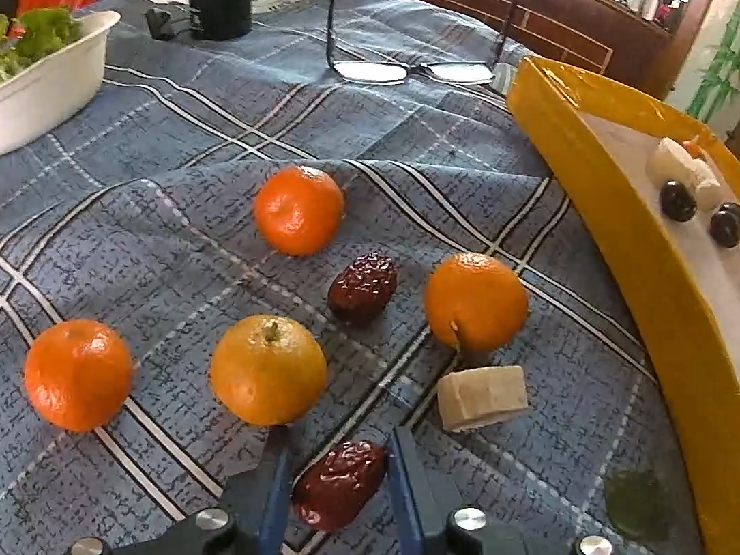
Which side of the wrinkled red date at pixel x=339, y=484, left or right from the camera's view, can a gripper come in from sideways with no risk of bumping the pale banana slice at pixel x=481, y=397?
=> left
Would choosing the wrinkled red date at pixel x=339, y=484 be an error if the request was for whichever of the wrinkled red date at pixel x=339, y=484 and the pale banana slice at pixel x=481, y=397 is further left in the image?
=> no
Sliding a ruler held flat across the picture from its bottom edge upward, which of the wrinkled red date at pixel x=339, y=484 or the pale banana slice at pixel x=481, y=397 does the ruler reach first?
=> the wrinkled red date
